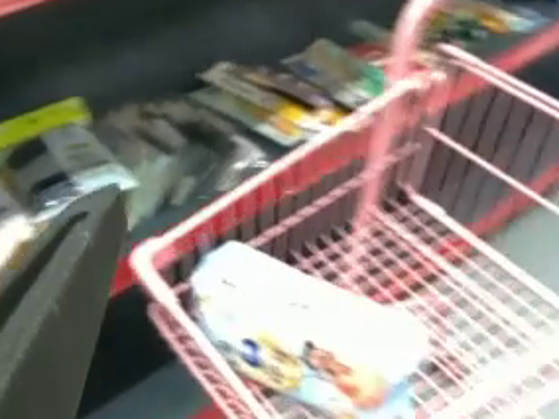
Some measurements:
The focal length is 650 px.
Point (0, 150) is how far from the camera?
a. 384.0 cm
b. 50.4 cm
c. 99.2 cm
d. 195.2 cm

c

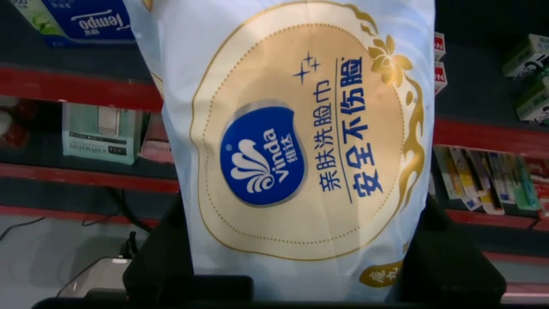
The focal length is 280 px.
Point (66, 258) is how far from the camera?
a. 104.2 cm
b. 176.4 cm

a

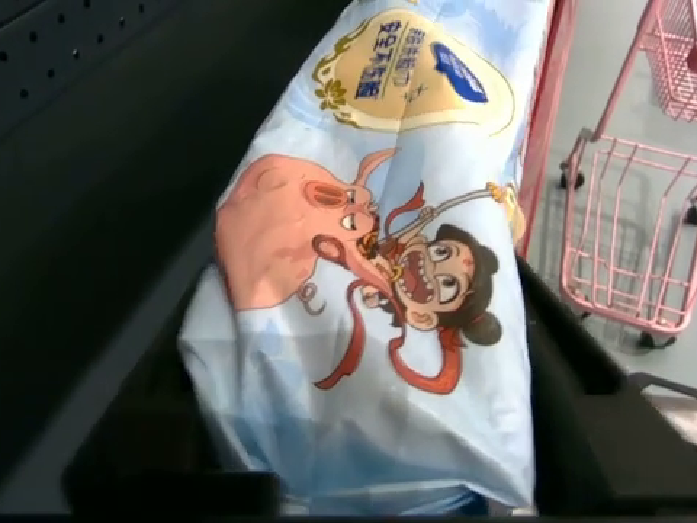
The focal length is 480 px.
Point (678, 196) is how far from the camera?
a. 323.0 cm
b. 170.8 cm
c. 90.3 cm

b

